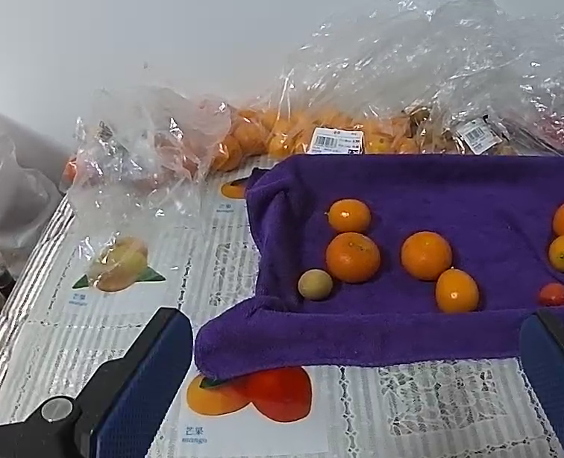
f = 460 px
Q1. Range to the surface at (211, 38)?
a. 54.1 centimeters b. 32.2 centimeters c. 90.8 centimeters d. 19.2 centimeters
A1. a

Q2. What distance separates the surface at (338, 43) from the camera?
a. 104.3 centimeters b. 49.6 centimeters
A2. b

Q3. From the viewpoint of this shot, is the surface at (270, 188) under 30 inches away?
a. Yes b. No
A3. a

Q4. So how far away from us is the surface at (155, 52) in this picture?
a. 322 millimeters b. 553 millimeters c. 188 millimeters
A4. b

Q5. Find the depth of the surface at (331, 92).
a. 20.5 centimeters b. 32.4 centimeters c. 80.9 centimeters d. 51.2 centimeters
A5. d

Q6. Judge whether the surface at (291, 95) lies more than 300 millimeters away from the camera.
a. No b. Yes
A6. b

